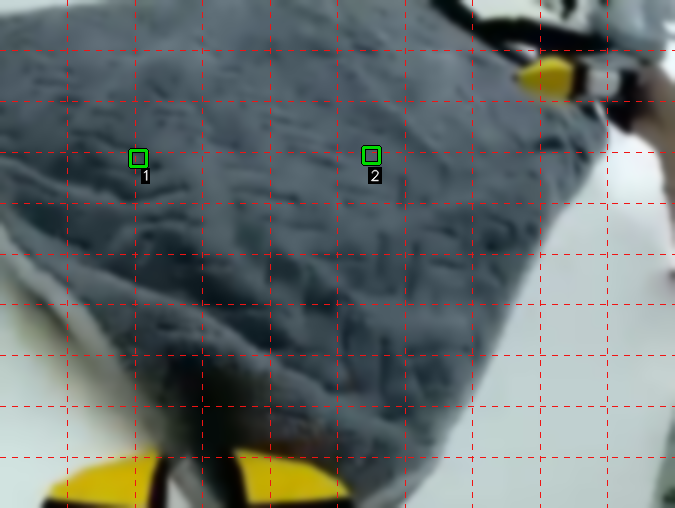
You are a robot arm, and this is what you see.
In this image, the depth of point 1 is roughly 17 cm.
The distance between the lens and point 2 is 24 cm.
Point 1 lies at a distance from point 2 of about 12 cm.
